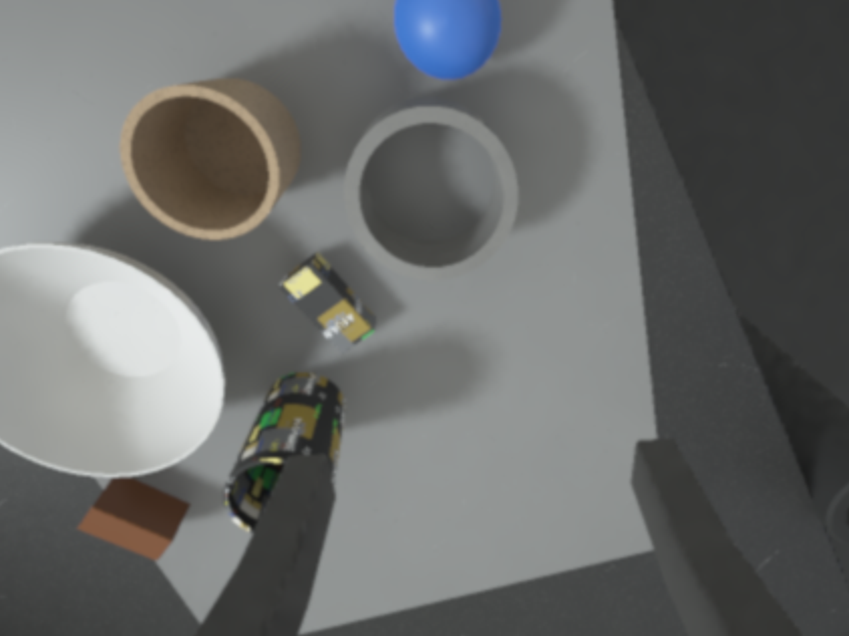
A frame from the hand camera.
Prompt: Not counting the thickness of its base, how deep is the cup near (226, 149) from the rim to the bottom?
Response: ~66 mm.

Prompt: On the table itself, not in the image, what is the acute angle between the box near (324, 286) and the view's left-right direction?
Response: ~53°.

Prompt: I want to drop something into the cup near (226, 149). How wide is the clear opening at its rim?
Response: ~60 mm.

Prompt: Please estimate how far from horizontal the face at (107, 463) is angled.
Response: ~73°.

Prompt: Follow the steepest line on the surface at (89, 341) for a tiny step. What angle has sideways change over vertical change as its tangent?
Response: ~90°.

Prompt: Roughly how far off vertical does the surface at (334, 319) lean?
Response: ~90°.

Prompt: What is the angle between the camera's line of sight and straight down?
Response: ~25°.

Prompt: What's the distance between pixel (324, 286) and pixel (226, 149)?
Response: ~92 mm.

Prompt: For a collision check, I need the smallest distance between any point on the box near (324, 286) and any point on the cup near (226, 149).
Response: ~39 mm.

